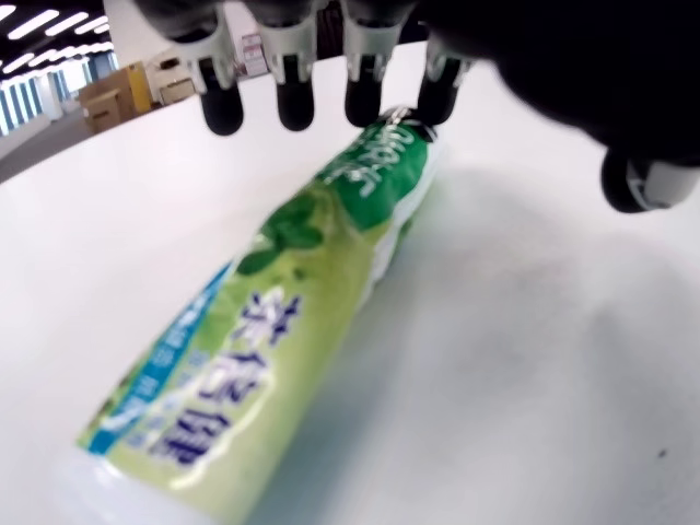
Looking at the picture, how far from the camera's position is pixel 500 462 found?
87mm

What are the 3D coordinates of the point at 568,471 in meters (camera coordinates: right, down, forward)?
(0.047, 0.044, 0.080)

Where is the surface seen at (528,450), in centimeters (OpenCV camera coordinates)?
(4.0, 4.1, 8.7)

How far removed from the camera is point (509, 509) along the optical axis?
7.7cm

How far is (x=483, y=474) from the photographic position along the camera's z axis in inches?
3.37

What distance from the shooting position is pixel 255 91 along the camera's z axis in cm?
39.8

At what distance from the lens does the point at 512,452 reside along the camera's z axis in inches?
3.47

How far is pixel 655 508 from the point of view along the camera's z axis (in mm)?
64

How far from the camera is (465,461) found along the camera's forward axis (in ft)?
0.293

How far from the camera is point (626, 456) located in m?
0.078
